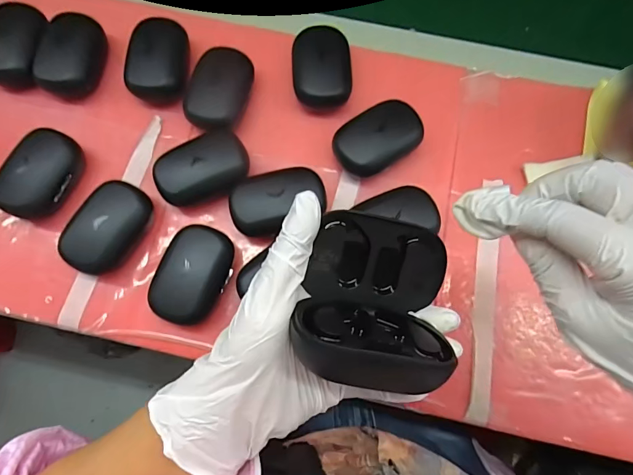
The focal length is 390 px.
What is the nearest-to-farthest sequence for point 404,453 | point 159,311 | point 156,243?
1. point 404,453
2. point 159,311
3. point 156,243

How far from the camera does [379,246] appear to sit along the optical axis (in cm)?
23.5

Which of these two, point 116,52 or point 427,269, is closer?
point 427,269

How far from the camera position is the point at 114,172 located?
0.38m

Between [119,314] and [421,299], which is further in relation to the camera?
[119,314]

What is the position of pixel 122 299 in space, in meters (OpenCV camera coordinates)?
(-0.178, 0.057, 0.357)

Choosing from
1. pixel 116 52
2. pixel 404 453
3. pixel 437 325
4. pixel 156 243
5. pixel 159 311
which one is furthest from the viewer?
pixel 116 52

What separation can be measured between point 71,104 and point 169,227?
0.568ft

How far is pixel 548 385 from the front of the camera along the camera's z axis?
344mm

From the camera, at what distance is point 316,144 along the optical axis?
391mm

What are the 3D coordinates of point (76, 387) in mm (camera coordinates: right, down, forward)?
(-590, 368, 956)

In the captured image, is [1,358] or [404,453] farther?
[1,358]

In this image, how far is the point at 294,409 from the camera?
208 mm

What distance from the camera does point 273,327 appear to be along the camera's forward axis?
0.644 feet

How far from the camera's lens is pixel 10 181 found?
0.35m

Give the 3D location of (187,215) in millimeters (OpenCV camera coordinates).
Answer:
(-126, -22, 380)

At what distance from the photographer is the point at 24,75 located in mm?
382

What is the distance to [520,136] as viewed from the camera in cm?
39.5

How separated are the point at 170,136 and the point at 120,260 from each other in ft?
0.44

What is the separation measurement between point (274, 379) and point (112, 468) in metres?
0.11

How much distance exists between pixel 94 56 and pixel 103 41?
0.02m

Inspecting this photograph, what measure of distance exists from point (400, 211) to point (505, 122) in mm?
168
